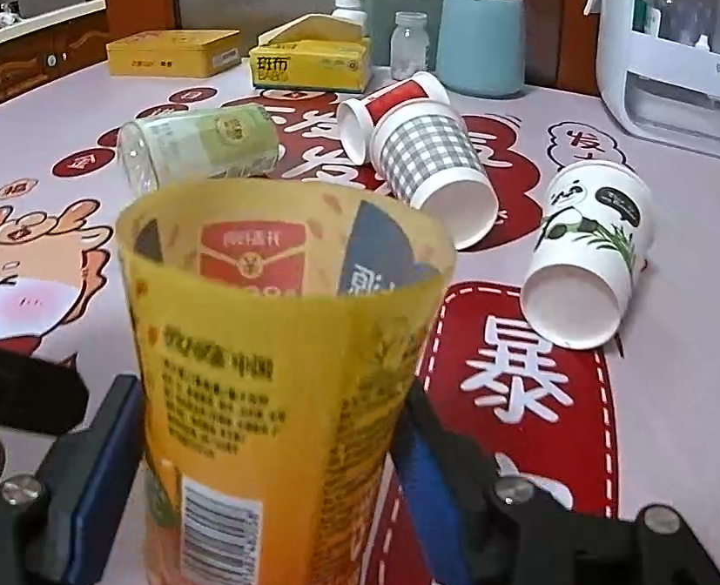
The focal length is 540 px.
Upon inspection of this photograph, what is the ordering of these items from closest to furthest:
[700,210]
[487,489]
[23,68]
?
[487,489] → [700,210] → [23,68]

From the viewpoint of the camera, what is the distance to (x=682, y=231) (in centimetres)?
36.5

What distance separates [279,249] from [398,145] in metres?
0.221

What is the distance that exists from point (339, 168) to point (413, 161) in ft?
0.381

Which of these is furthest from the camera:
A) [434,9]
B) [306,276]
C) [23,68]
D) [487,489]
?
[23,68]

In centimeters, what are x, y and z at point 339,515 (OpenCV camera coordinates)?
(-0.3, 4.6, 10.2)

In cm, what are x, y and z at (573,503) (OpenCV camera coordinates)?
(8.8, 8.4, 19.0)

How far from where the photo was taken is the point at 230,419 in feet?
0.285

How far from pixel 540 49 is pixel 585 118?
0.562 feet

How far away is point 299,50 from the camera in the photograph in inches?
22.07

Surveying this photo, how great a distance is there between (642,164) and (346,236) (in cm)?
45.4

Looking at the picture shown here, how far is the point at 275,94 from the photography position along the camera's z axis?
1.890ft

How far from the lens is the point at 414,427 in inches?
4.09

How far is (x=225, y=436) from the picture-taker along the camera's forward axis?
88mm

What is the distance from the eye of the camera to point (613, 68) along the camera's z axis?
19.92 inches

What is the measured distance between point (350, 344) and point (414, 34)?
0.613 metres

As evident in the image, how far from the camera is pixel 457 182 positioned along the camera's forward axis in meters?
0.293

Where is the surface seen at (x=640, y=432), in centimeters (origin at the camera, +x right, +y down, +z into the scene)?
(13.2, 6.6, 21.8)

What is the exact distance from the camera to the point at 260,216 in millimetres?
124

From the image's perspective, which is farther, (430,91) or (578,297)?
(430,91)

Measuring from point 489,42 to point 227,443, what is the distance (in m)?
0.588

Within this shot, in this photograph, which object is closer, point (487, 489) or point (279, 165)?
point (487, 489)

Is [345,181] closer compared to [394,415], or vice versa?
[394,415]
